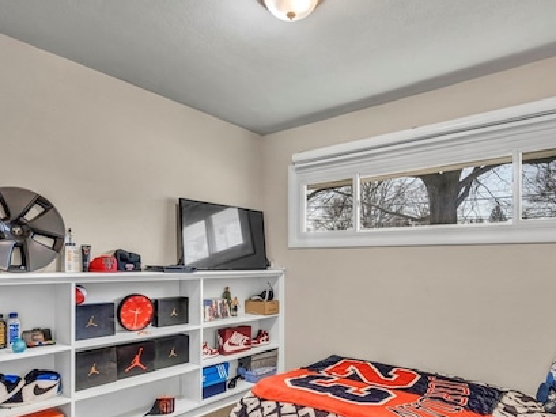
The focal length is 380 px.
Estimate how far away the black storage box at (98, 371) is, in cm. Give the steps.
Edges: (95, 348), (95, 386)
True size ≈ 25.7 cm
Size in pixels = 386 - 348 = 38 px
Distance from the camera = focal length × true size / size in pixels = 380 × 25.7 / 38 = 257.0 cm
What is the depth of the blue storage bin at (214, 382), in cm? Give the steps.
Edges: (228, 362), (203, 399)
True size ≈ 38.0 cm
Size in pixels = √((228 - 203)² + (399 - 362)²) = 45 px
Distance from the camera = focal length × true size / size in pixels = 380 × 38.0 / 45 = 320.9 cm
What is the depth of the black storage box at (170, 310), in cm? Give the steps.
Edges: (153, 312), (188, 312)
True size ≈ 28.3 cm
Size in pixels = 188 - 153 = 35 px
Distance from the camera = focal length × true size / size in pixels = 380 × 28.3 / 35 = 307.3 cm
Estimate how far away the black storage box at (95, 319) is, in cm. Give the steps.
Edges: (75, 321), (115, 321)
True size ≈ 27.4 cm
Size in pixels = 115 - 75 = 40 px
Distance from the camera = focal length × true size / size in pixels = 380 × 27.4 / 40 = 260.3 cm
